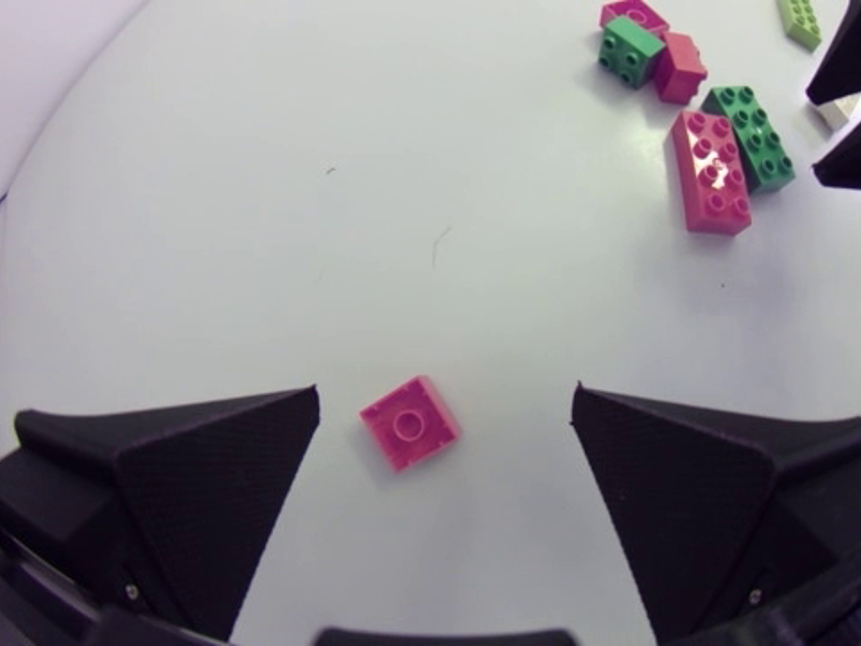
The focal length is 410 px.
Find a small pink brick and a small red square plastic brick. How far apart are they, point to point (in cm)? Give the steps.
Small pink brick: pixel (678, 78), depth ≈ 17.1 cm
Small red square plastic brick: pixel (411, 422), depth ≈ 16.5 cm
Offset across the image ≈ 22.1 cm
Depth offset = 17.1 − 16.5 = 0.6 cm
Straight-line distance = √(offset across the image² + depth offset²) = √(22.1² + 0.6²) = 22.1 cm
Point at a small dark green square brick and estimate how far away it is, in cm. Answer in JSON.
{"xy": [630, 45], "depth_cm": 17.2}
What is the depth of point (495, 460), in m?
0.174
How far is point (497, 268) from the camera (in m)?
0.191
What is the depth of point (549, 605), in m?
0.154
